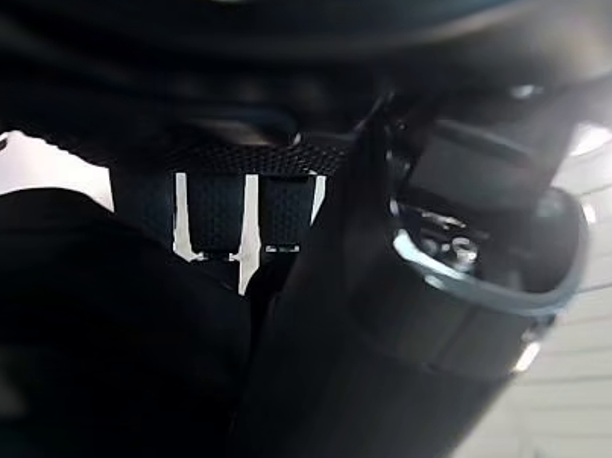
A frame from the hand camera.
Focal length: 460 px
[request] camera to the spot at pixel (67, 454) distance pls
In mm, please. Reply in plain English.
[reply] In this image, the depth of the spot at pixel (67, 454) is roughly 74 mm.
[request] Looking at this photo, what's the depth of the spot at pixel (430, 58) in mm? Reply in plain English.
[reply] Along the camera's viewing axis, the spot at pixel (430, 58) is 55 mm out.
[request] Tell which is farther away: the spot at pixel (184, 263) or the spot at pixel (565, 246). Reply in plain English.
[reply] Between the spot at pixel (184, 263) and the spot at pixel (565, 246), the more distant from the lens is the spot at pixel (184, 263).
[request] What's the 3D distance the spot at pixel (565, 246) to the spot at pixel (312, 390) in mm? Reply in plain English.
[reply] Measured in 3D, the distance from the spot at pixel (565, 246) to the spot at pixel (312, 390) is 41 mm.
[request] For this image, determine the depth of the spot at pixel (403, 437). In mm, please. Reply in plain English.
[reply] The spot at pixel (403, 437) appears at a camera distance of 69 mm.
